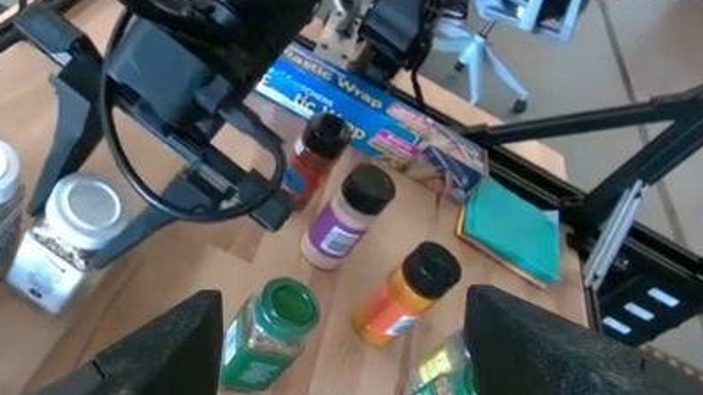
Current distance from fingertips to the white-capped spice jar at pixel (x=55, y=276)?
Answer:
27.8 cm
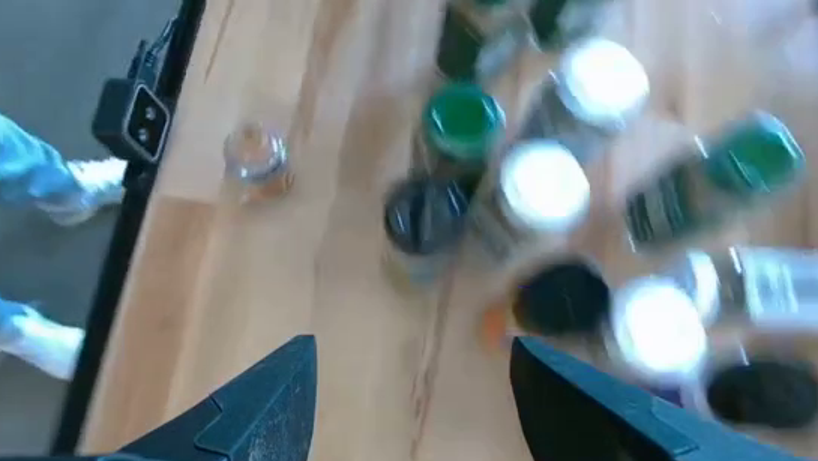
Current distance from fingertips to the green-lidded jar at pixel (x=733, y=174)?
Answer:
24.8 cm
